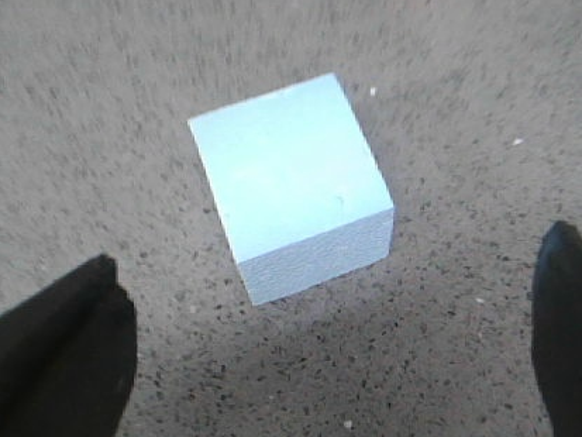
[request] Point (262, 223) or point (209, 401), farther from camera?
[reply] Point (209, 401)
[request] what is distance of point (495, 417) to the camera
[reply] ~26.8 cm
[request] Quick check: how far is point (558, 143) from point (374, 285)?
[reply] ~10.9 cm
[request] Determine whether point (374, 285) is positioned farther from the camera than point (37, 313).
[reply] Yes
[request] the depth at point (285, 253)?
[reply] ~24.4 cm
[request] Find the real distance, not the image one, between point (262, 223) and point (495, 417).
[reply] ~11.8 cm
[request] How much distance separates the camera from point (558, 143)?
[reply] ~30.7 cm
